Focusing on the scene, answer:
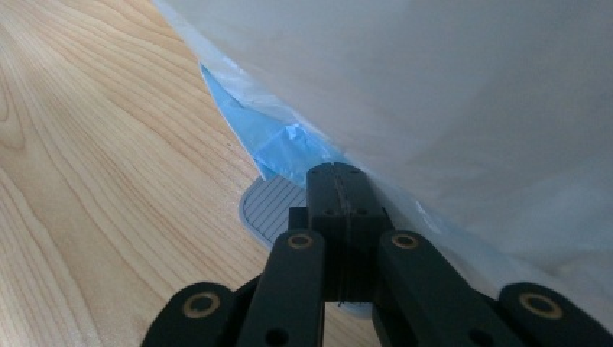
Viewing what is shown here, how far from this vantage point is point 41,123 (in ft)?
0.624

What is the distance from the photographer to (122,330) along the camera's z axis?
0.364 feet

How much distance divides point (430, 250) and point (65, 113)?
0.221m

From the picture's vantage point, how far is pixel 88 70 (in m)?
0.219

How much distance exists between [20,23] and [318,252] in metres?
0.367

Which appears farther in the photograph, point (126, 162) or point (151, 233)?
point (126, 162)

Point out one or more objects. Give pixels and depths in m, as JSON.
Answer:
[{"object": "pedal", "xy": [271, 210], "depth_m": 0.131}]

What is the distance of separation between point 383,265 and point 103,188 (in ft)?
0.467

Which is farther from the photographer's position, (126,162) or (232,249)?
(126,162)

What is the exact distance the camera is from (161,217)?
0.449 ft

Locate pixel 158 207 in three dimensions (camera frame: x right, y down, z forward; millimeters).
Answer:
(-66, 15, 140)

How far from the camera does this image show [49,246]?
0.136 meters

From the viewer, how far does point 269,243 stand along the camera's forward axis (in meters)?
0.122

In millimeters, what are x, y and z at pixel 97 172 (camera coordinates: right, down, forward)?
(-106, -1, 159)

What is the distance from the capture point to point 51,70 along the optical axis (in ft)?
0.743

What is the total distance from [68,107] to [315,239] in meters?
0.203

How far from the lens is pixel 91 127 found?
18.1cm

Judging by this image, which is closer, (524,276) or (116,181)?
(524,276)
